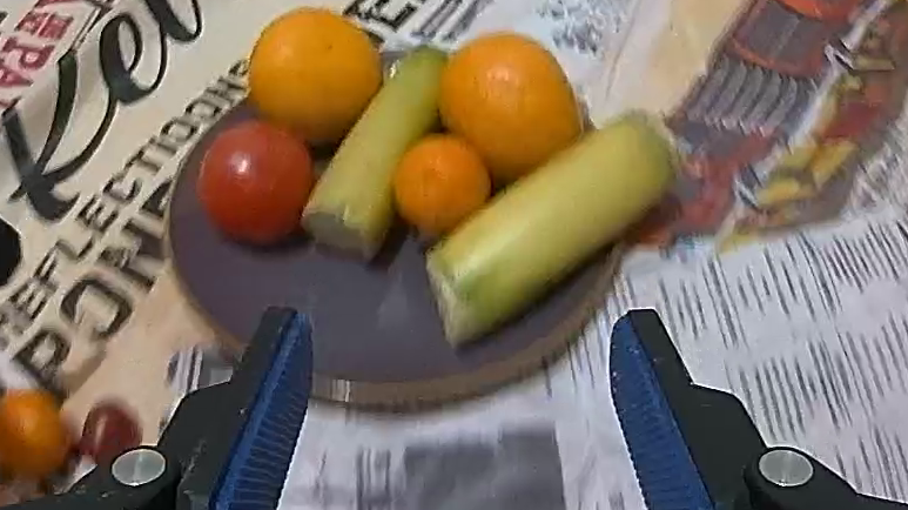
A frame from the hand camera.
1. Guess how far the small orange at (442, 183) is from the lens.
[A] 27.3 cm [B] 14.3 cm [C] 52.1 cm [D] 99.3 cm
A
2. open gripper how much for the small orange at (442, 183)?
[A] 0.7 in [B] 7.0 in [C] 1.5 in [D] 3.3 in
C
